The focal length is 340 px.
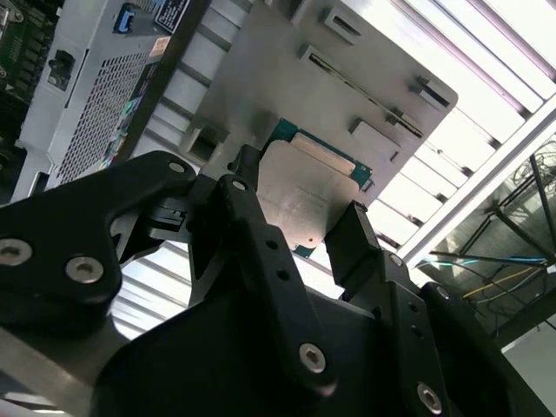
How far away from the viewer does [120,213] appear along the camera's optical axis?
7.9cm

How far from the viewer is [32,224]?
64 mm

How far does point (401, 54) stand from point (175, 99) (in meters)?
0.225

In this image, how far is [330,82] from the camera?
333 millimetres

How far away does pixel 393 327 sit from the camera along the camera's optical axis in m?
0.083

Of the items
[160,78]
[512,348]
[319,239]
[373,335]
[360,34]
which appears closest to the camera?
[373,335]

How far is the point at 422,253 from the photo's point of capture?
0.430 metres

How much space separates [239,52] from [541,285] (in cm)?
170.3

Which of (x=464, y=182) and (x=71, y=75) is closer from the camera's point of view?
(x=71, y=75)

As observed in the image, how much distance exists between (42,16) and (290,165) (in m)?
0.307

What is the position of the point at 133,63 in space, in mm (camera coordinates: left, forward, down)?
(106, 251, -105)

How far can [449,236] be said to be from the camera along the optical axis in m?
1.352

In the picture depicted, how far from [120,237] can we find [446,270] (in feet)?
5.099

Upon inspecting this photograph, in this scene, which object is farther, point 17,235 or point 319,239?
point 319,239

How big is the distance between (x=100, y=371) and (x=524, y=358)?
1543mm

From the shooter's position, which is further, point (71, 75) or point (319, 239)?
point (71, 75)

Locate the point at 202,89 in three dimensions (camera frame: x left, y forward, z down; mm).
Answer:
(74, 341, -116)

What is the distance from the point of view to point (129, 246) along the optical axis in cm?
9.8

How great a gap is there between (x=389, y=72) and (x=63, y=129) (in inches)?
11.01

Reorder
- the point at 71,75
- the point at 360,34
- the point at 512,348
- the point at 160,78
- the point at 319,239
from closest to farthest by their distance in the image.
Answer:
the point at 319,239 < the point at 71,75 < the point at 360,34 < the point at 160,78 < the point at 512,348

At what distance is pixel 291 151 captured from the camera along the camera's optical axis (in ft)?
0.444

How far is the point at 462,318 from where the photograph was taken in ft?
0.334

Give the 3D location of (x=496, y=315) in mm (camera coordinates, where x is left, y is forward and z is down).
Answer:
(-993, 1537, 493)
